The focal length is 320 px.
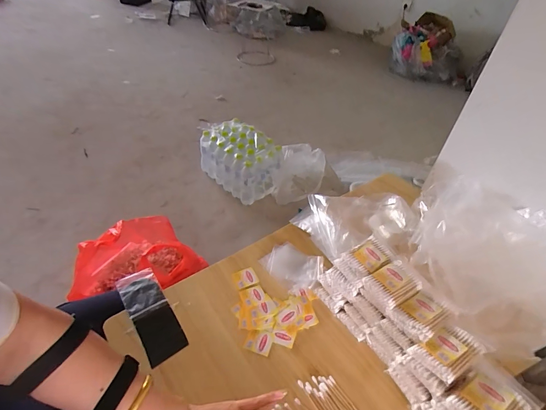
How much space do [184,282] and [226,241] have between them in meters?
0.75

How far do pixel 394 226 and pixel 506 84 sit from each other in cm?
35.3

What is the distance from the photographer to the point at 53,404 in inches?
13.24

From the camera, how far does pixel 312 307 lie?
1.885ft

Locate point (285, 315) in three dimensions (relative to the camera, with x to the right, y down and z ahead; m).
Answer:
(0.022, 0.196, 0.559)

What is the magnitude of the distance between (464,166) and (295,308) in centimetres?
53.1

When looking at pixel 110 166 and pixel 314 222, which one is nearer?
pixel 314 222

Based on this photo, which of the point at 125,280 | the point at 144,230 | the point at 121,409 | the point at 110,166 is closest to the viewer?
the point at 121,409

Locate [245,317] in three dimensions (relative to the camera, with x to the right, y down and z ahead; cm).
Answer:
(-4.9, 19.7, 55.5)

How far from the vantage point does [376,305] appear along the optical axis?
1.652ft

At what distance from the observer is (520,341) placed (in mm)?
489

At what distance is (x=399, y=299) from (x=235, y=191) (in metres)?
1.16

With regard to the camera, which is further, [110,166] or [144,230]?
[110,166]

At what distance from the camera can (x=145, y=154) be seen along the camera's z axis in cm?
177.8

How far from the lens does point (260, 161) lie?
1439mm

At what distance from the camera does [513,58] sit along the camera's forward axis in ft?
1.95

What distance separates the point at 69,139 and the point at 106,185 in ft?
1.70

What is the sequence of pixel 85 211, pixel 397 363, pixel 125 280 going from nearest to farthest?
pixel 397 363 → pixel 125 280 → pixel 85 211

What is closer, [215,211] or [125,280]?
[125,280]

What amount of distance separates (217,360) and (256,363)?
6.2 centimetres

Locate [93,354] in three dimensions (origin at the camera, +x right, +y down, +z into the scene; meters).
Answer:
(-0.201, 0.167, 0.353)

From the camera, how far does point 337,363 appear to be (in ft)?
1.65

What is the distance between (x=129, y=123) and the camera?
188.2cm
